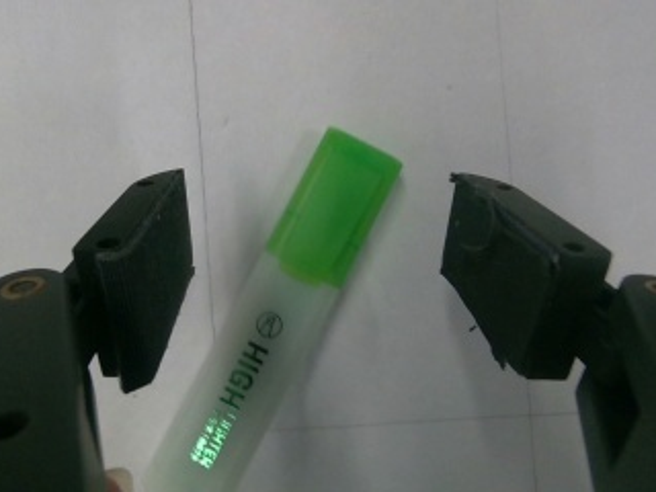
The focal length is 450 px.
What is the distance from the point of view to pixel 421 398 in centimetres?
13.7

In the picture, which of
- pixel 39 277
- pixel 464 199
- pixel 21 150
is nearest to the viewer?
pixel 39 277

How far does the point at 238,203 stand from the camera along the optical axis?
0.445ft

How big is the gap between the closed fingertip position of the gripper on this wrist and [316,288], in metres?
0.02

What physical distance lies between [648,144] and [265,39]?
0.12m

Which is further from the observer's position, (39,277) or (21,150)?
(21,150)

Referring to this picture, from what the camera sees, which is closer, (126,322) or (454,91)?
(126,322)

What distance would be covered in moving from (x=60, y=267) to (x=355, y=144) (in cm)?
9.9

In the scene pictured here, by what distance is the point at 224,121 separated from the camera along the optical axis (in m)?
0.14

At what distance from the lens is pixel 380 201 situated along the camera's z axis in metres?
0.13

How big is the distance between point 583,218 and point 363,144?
0.230ft

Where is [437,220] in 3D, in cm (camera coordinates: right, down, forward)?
(3.3, -0.8, 13.7)

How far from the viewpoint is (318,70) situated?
135 millimetres

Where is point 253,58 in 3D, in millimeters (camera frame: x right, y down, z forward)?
(-23, -58, 135)

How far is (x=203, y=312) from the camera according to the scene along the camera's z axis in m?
0.14

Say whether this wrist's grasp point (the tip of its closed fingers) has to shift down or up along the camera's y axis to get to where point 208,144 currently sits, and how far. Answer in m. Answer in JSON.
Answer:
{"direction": "up", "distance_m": 0.027}

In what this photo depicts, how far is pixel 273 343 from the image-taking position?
12.2cm

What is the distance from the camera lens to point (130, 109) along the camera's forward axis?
13.5 centimetres

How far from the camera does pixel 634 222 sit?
13.9cm

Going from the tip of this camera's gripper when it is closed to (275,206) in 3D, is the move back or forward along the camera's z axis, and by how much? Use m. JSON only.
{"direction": "forward", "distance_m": 0.028}

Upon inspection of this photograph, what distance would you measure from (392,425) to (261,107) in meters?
0.10

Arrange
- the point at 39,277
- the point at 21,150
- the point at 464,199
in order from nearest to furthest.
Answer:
the point at 39,277 → the point at 464,199 → the point at 21,150

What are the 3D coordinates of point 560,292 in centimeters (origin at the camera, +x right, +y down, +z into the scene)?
(4.0, 0.8, 8.0)

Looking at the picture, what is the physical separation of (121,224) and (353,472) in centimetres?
10.3

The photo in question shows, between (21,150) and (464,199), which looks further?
(21,150)

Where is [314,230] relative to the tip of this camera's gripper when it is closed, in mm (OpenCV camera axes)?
(1, 0, 15)

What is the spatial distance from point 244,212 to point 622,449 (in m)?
0.10
